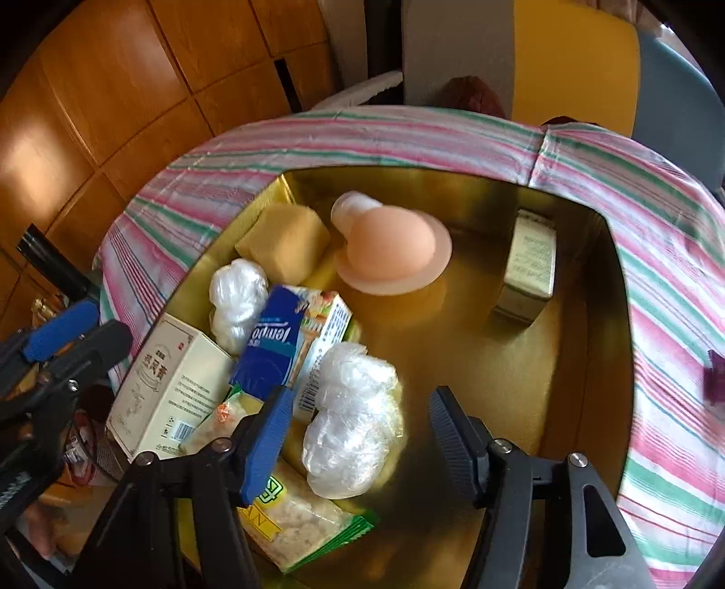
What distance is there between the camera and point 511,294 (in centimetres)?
14.1

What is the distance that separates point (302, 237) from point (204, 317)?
0.333 ft

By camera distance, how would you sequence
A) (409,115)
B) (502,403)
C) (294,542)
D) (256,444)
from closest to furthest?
(256,444) < (294,542) < (502,403) < (409,115)

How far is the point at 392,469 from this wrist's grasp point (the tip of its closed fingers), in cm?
5.1

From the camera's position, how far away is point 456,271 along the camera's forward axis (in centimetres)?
19.1

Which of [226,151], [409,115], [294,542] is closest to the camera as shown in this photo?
[294,542]

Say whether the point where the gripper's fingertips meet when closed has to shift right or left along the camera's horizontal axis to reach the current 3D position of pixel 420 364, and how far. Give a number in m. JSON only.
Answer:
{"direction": "right", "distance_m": 0.035}

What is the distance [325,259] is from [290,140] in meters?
0.331

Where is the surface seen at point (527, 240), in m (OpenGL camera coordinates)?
(0.105, 0.047, -0.148)

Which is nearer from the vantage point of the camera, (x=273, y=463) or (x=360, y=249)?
(x=273, y=463)

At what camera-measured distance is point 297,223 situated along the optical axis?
19.2cm

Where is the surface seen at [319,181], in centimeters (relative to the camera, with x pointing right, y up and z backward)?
(-3.7, 12.3, -23.2)

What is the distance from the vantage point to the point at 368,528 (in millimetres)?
107

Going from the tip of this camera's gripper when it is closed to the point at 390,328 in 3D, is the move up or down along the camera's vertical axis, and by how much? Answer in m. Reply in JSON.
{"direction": "up", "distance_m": 0.028}

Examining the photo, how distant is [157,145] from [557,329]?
3.437 feet

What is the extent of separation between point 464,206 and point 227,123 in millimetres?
1005

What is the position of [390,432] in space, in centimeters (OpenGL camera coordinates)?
(1.3, -5.1, -11.5)

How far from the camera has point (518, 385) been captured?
5.58 inches

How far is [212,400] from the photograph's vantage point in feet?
0.528

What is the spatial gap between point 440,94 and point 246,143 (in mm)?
628

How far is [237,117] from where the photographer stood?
0.765 metres

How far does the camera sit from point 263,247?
191 millimetres

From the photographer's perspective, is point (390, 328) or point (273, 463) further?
point (390, 328)

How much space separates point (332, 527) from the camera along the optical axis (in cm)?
10.4

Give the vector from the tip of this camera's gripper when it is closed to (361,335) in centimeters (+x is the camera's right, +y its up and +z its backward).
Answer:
(0.0, 2.4, -5.2)

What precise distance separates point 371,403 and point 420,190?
0.164m
